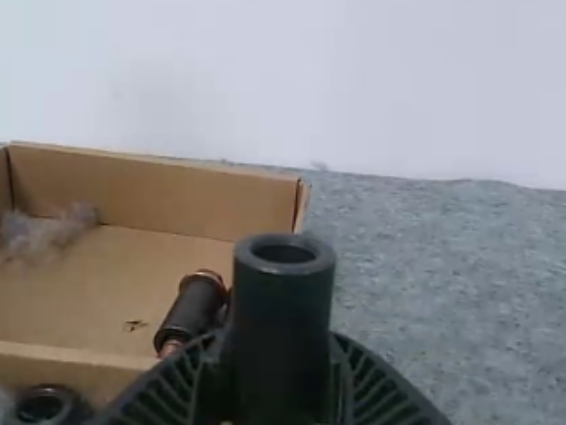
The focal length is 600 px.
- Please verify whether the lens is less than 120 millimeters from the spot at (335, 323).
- No.
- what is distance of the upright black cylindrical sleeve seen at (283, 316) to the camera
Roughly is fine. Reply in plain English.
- It's about 104 millimeters away.
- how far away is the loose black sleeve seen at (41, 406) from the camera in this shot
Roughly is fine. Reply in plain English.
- It's roughly 171 millimeters from the lens.
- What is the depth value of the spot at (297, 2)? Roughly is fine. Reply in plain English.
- Roughly 384 millimeters.
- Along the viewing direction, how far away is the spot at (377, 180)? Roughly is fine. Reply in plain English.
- That's 410 millimeters.
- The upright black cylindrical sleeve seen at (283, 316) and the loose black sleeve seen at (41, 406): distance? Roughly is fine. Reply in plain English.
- Estimated: 101 millimeters.
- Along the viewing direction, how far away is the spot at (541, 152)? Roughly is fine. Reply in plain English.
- 406 millimeters, roughly.
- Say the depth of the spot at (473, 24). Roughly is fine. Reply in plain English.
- Estimated at 376 millimeters.
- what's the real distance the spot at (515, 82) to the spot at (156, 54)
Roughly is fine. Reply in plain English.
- That's roughly 237 millimeters.
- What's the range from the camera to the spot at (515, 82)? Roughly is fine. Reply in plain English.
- About 388 millimeters from the camera.
